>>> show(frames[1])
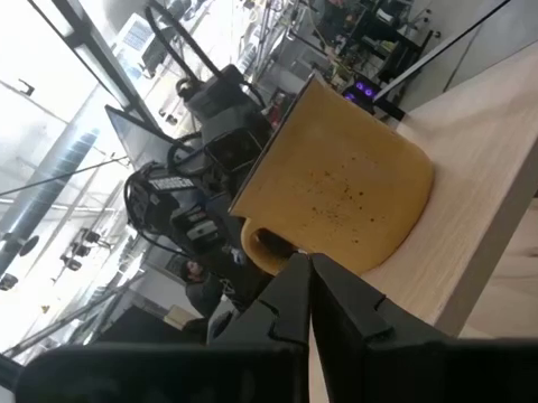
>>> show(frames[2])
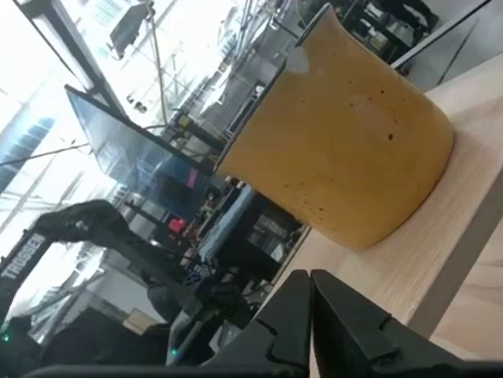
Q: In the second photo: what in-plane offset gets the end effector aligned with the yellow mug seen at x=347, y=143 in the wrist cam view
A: 2.5 centimeters right; 2.4 centimeters up
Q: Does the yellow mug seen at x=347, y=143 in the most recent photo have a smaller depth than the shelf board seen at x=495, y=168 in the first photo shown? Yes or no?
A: yes
